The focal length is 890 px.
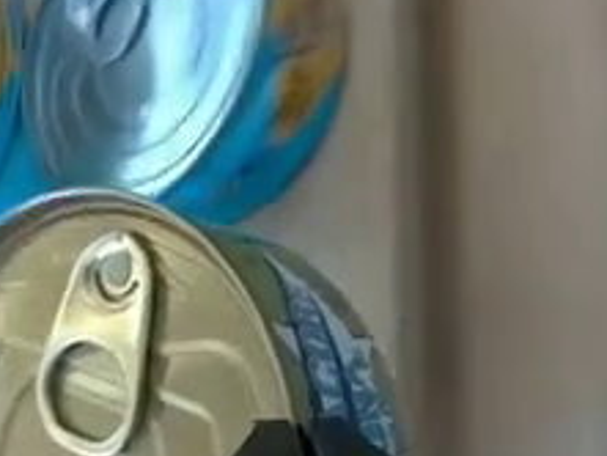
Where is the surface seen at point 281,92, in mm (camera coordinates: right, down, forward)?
(-5, -30, 203)

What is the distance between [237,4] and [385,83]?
0.038 metres

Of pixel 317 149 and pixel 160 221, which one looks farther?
pixel 317 149

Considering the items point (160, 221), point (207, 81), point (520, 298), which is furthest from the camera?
point (520, 298)

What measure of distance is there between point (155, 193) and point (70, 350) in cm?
6.2

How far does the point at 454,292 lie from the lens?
0.238 meters

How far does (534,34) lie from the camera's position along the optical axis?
239 mm

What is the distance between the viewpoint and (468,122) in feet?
0.804

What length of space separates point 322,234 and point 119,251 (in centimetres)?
7.6

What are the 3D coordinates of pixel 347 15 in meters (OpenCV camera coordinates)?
(0.010, -0.050, 0.220)

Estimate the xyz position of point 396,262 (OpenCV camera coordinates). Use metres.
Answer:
(0.020, 0.008, 0.198)

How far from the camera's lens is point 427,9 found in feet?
0.854

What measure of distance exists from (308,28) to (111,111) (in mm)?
52

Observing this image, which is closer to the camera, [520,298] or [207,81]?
[207,81]

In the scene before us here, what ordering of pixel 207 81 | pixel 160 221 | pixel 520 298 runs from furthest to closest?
pixel 520 298 > pixel 207 81 > pixel 160 221

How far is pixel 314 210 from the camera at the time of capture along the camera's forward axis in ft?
0.708

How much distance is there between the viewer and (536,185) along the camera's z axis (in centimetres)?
23.0

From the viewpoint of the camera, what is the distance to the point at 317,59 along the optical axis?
0.683 ft

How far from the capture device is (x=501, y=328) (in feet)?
0.749

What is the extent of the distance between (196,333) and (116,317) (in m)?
0.016

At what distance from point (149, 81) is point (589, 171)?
0.352 feet

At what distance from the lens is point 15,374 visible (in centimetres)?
15.7
